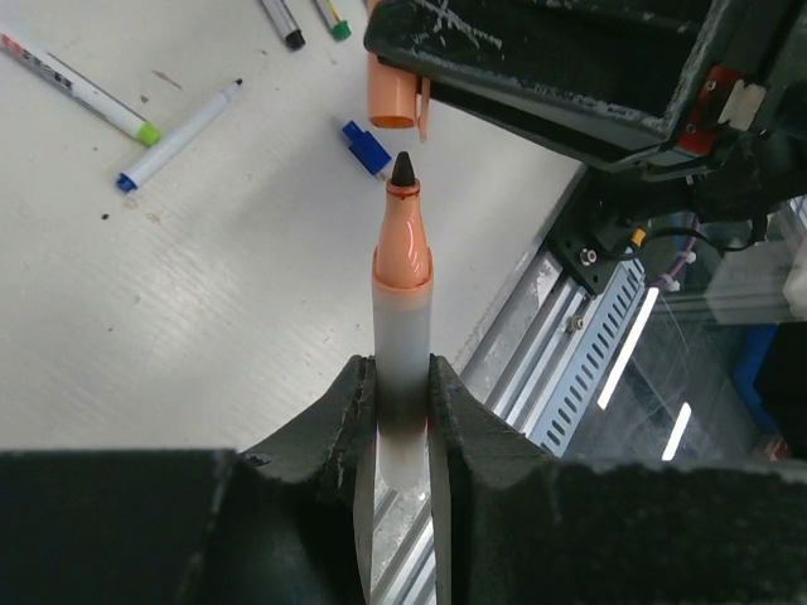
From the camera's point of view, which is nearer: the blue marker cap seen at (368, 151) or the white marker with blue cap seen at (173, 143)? The white marker with blue cap is in front.
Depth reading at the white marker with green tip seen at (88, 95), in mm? Roughly 225 millimetres.
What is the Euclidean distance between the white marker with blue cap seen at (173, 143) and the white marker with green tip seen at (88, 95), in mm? Approximately 39 millimetres.
